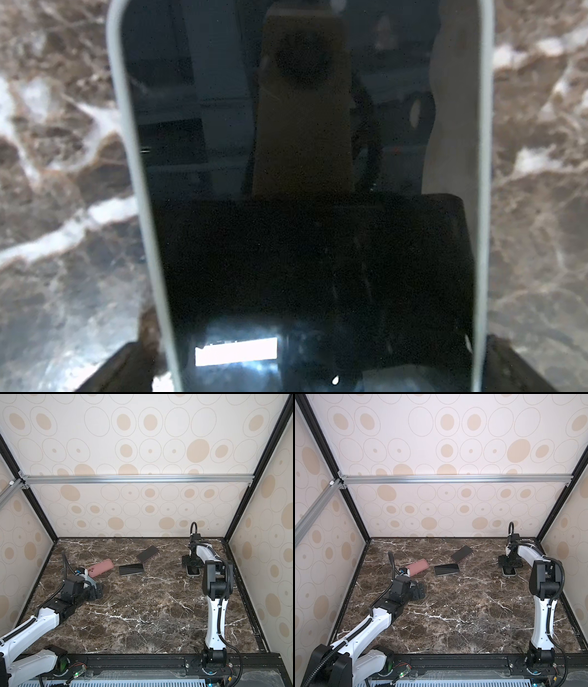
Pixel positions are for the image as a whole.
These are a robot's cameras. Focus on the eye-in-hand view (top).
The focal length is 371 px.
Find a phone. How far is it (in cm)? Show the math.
Location: (301, 164)
Endpoints: (139, 216), (489, 208)
Size in pixels = √((489 − 139)² + (216 − 208)²) = 350 px
Physical size ≈ 8.1 cm
Distance = focal length × physical size / size in pixels = 371 × 8.1 / 350 = 8.6 cm
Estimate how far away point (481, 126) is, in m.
0.084
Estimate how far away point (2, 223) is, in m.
0.088
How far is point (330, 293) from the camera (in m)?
0.086
